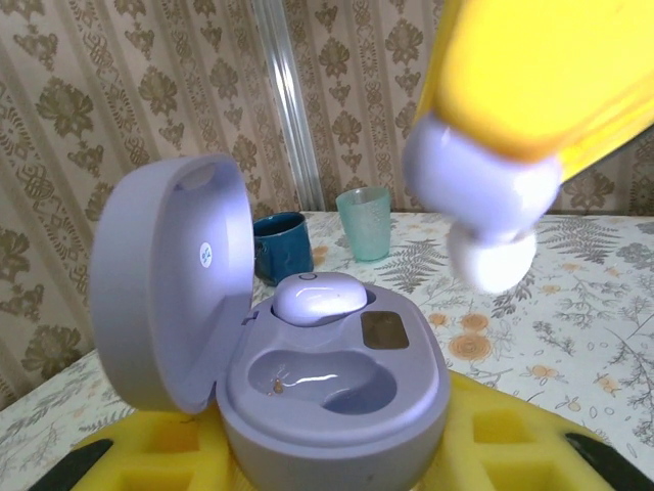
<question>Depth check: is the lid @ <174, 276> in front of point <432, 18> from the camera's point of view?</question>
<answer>yes</answer>
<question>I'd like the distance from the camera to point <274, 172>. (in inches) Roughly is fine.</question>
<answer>33 in</answer>
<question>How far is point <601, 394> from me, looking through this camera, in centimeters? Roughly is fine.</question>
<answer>31 cm</answer>
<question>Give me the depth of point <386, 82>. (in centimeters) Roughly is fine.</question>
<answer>72 cm</answer>
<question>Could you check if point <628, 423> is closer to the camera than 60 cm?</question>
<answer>yes</answer>
